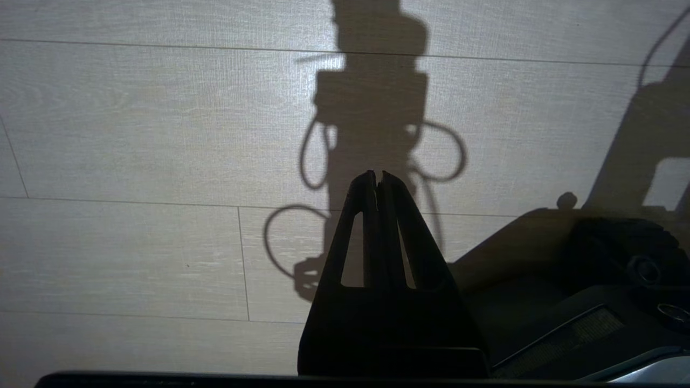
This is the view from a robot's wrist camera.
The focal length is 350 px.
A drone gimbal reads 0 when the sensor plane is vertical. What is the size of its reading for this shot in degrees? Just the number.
68
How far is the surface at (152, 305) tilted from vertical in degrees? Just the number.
90
